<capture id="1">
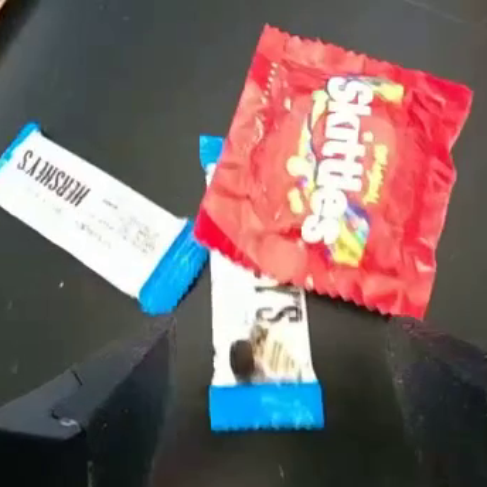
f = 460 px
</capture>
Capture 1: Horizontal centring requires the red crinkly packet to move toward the left.
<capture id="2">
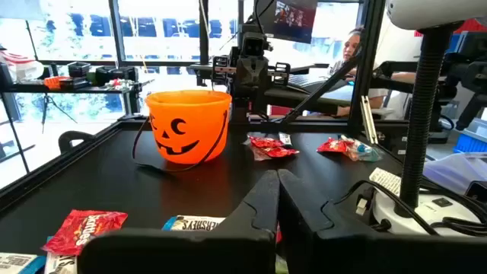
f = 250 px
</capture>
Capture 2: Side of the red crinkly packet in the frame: left.
